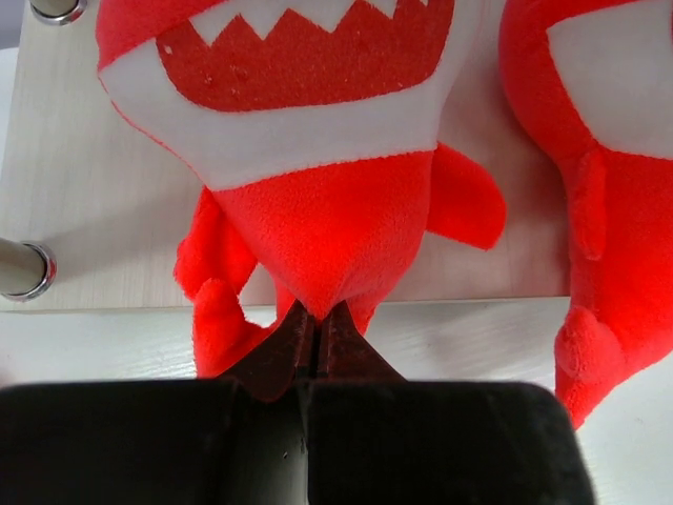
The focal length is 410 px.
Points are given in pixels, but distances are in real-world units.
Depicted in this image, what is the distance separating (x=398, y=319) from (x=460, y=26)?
0.596 feet

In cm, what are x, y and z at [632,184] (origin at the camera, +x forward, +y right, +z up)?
(15.6, 11.3, 2.8)

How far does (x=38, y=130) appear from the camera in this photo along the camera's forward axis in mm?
220

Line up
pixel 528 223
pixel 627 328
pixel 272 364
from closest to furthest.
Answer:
pixel 272 364 < pixel 627 328 < pixel 528 223

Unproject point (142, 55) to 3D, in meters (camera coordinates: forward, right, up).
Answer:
(0.102, -0.049, 0.051)

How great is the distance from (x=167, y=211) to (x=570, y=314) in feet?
0.623

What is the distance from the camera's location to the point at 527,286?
0.683 feet

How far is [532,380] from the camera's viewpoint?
261 mm

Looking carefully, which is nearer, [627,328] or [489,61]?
[627,328]

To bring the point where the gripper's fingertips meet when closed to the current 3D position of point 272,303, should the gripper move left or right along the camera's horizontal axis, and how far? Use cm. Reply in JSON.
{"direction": "left", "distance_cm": 2.6}

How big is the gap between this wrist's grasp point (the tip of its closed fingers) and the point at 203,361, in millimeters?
46

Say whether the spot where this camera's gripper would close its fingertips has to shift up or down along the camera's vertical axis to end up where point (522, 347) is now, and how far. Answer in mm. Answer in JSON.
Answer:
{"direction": "down", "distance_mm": 41}

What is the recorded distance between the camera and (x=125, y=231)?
0.210 meters

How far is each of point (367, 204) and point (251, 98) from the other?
4.3 cm

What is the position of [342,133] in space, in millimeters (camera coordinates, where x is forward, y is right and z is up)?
(115, 1, 35)

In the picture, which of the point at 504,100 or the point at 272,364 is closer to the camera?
the point at 272,364

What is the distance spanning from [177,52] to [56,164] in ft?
0.523

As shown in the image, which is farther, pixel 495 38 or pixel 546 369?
pixel 546 369

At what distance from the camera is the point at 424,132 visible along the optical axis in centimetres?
12.6

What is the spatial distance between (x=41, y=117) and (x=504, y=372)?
0.310 meters

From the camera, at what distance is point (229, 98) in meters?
0.107

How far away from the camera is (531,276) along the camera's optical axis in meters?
0.209

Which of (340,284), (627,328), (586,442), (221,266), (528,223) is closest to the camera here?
(340,284)

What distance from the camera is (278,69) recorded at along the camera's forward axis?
10.6 cm

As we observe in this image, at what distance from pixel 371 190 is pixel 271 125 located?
34mm

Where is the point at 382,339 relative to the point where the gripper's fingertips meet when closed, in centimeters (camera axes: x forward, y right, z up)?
(11.5, 3.3, -3.6)

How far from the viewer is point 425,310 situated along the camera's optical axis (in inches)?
10.57
